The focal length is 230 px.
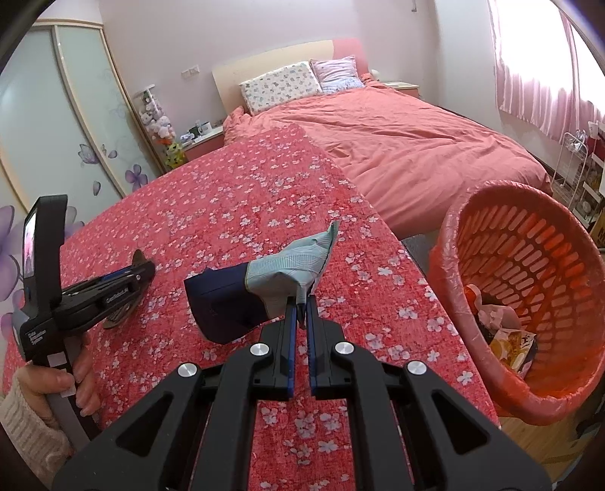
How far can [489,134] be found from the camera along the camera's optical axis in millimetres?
768

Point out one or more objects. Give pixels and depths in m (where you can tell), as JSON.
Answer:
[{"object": "wire rack", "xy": [570, 170]}, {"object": "cream sleeve", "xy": [33, 426]}, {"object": "orange slatted basket", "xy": [503, 241], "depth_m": 0.254}]

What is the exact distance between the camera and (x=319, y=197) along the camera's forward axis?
9.79 inches

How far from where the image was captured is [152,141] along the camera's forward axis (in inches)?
69.86

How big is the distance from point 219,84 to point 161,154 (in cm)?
88.6

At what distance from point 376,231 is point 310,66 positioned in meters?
2.19

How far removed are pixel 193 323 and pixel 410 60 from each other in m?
3.07

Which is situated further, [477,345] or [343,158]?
[343,158]

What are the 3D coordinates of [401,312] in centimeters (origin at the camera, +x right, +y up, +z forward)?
(6.6, -4.5, 14.3)

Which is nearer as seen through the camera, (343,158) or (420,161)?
(420,161)

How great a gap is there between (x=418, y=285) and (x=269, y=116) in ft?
5.67

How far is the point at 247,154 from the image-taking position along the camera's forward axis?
39.0 centimetres

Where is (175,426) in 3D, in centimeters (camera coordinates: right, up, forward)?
(-3.2, -4.6, 3.9)

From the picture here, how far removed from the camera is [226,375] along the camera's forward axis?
2.40 inches

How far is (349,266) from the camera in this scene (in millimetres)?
179

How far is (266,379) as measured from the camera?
0.212ft

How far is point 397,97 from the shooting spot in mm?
1366

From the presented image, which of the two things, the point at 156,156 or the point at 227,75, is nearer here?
the point at 227,75
